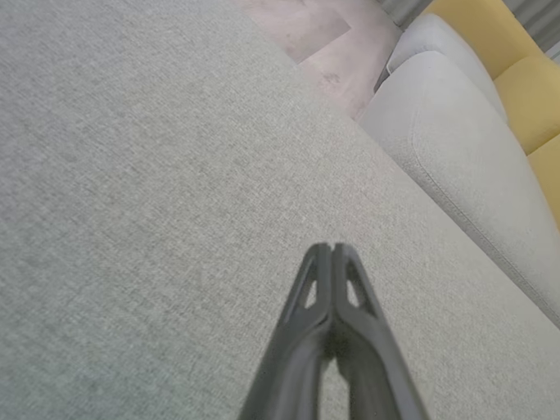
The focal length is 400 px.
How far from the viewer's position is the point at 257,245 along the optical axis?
19.1 cm

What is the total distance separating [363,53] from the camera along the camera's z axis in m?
2.036

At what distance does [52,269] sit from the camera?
0.440ft

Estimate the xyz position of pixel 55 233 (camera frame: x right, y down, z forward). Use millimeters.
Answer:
(-74, 8, 141)

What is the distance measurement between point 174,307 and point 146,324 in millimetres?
12

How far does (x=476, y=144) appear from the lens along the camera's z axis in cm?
76.1

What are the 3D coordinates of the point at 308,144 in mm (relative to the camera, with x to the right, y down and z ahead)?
(20, -46, 281)

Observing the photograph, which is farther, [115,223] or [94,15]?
[94,15]

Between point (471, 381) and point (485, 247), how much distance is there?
41.5cm

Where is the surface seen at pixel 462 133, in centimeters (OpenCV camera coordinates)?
(35.9, -15.2, 75.5)

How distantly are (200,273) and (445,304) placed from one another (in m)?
0.181

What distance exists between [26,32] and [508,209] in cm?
68.4

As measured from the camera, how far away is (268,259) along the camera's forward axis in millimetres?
190

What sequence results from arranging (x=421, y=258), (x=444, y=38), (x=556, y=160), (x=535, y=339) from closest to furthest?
(x=421, y=258) < (x=535, y=339) < (x=556, y=160) < (x=444, y=38)

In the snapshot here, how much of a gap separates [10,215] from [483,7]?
9.317ft

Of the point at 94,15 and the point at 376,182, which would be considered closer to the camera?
the point at 94,15

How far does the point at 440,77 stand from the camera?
3.466 feet

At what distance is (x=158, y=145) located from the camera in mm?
192

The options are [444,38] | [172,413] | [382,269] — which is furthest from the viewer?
[444,38]

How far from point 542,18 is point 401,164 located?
10.782 feet

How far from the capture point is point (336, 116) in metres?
0.361

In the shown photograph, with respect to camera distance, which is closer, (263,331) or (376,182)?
(263,331)

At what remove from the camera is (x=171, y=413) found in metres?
0.129
